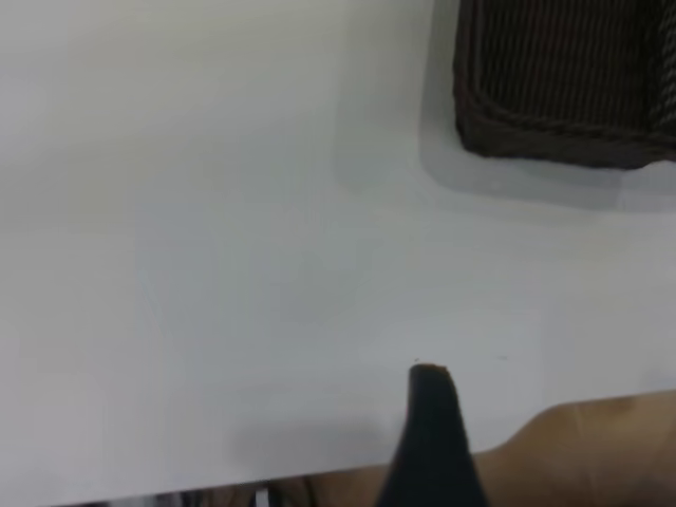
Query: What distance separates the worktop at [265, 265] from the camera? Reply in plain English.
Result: The depth is 47.3 cm.
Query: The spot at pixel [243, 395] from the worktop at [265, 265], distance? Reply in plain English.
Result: Estimated: 9.4 cm.
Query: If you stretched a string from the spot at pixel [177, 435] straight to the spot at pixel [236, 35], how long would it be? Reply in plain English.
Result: approx 30.8 cm
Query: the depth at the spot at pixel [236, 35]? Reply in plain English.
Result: The camera is 51.5 cm from the spot at pixel [236, 35].
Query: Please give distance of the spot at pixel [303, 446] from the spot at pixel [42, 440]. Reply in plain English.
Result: About 17.7 cm.
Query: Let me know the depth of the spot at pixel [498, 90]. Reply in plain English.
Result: Somewhere near 49.4 cm.
